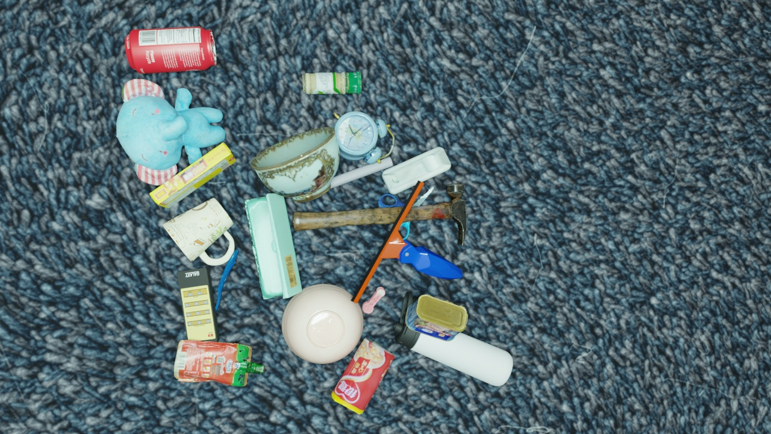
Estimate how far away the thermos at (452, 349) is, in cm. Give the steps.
Edge pixels: (401, 312), (513, 361)
Physical size across the view ≈ 22.9 cm
Size in pixels = √((513 - 401)² + (361 - 312)²) = 122 px
Focal length ≈ 550 px
Depth = focal length × physical size / size in pixels = 550 × 22.9 / 122 = 103.2 cm
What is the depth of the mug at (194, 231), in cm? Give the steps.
Edge pixels: (189, 209), (222, 264)
Physical size across the view ≈ 11.3 cm
Size in pixels = √((222 - 189)² + (264 - 209)²) = 64 px
Depth = focal length × physical size / size in pixels = 550 × 11.3 / 64 = 97.1 cm
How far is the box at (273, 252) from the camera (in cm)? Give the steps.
Edge pixels: (265, 195), (285, 298)
Physical size across the view ≈ 18.7 cm
Size in pixels = √((285 - 265)² + (298 - 195)²) = 105 px
Depth = focal length × physical size / size in pixels = 550 × 18.7 / 105 = 98.0 cm
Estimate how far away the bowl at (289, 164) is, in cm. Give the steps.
Edge pixels: (250, 164), (339, 164)
Physical size across the view ≈ 15.7 cm
Size in pixels = 339 - 250 = 89 px
Depth = focal length × physical size / size in pixels = 550 × 15.7 / 89 = 97.0 cm
